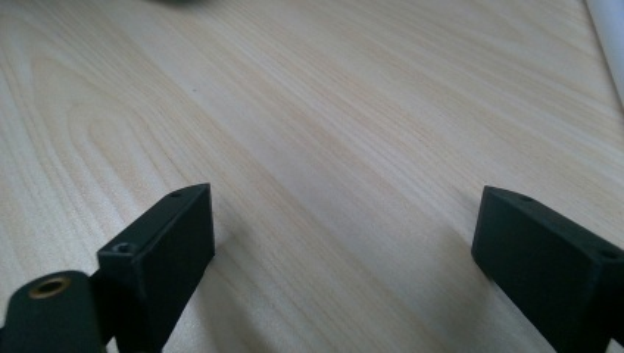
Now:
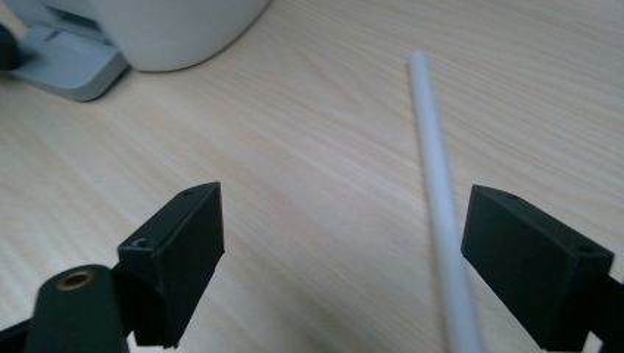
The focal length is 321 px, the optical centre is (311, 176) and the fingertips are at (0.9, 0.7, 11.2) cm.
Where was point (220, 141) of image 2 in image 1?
[343, 58]
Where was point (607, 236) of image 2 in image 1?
out of view
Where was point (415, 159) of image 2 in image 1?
[608, 103]
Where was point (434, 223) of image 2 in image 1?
out of view
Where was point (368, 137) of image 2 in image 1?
[537, 71]
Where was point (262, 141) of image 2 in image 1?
[397, 64]
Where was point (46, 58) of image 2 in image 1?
out of view
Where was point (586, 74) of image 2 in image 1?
out of view
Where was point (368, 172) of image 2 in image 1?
[542, 112]
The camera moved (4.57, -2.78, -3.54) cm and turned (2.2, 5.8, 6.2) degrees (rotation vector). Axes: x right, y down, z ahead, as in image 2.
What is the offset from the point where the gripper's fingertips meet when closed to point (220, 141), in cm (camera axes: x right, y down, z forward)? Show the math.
Same point in image 1: (343, 58)
Lens distortion: small
Without the rotation = (343, 58) rotated by (-2.2, -5.8, -6.2) degrees = (298, 71)
Disparity in x = 298 - 220 = 78 px
Pixels from centre = 298 - 311 = -13 px
Depth = (focal length * move right - pixels from centre * move ahead) / disparity = (321 * 4.57 - (-13) * (-3.54)) / 78 = (1466.97 - 46.02) / 78 = 1420.95 / 78 = 18.2 cm
Right of the camera = (x - centre x) * depth / focal length = (220 - 311) * 18.2 / 321 = -5.2 cm
Down from the camera = (y - centre y) * depth / focal length = (141 - 176) * 18.2 / 321 = -2.0 cm
From the fingertips = (right, down, depth) - fingertips = (-5.2, -2.0, 18.2) - (0.9, 0.7, 11.2) = (-6.1, -2.7, 7.0) cm
Would closing now pinch that exact spot? no
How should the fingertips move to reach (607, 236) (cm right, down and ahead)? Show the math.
Same point in image 1: out of view, so can't triangulate
Estimated depth: about 15.8 cm
Right of the camera = (x - centre x) * depth / focal length = (607 - 311) * 15.8 / 321 = 14.6 cm
Down from the camera = (y - centre y) * depth / focal length = (236 - 176) * 15.8 / 321 = 3.0 cm
From the fingertips = (right, down, depth) - fingertips = (14.6, 3.0, 15.8) - (0.9, 0.7, 11.2) = (13.7, 2.3, 4.6) cm
Would closing now pinch that exact spot? no
